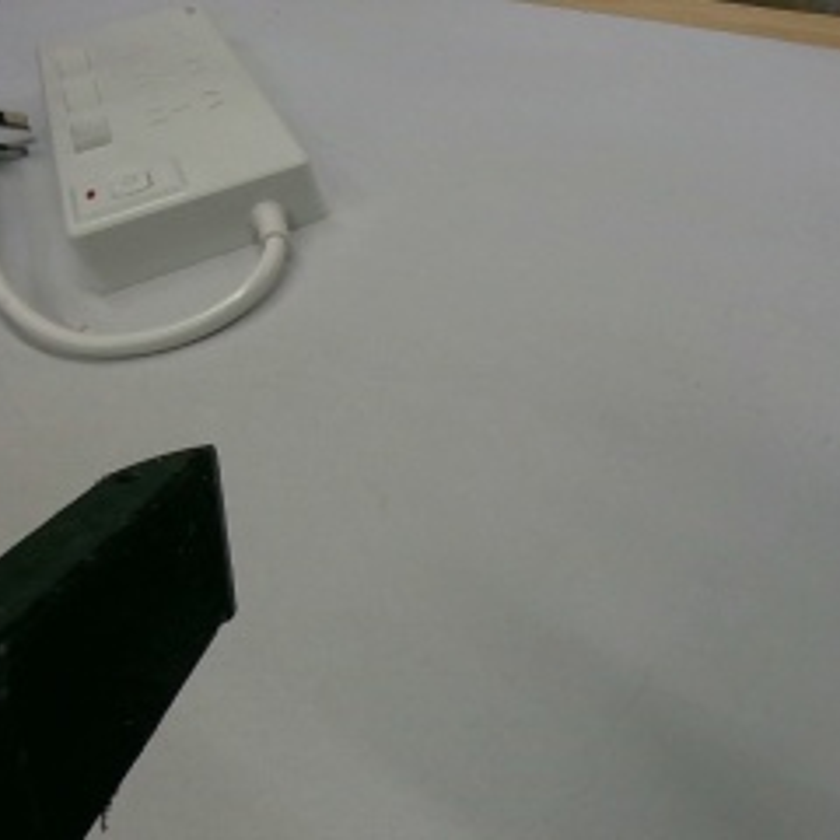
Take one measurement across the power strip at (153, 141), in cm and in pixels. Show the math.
Actual size ≈ 8.3 cm
Opposite edges: (56, 174), (268, 104)
Apparent size = √((268 − 56)² + (174 − 104)²) = 223 px
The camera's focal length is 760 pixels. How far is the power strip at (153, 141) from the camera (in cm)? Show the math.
Distance = focal length × actual size / apparent size = 760 × 8.3 / 223 = 28.3 cm
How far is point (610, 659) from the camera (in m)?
0.157
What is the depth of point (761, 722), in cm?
14.6
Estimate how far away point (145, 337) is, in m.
0.237
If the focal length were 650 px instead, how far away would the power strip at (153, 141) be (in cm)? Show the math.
Distance = focal length × actual size / apparent size = 650 × 8.3 / 223 = 24.2 cm
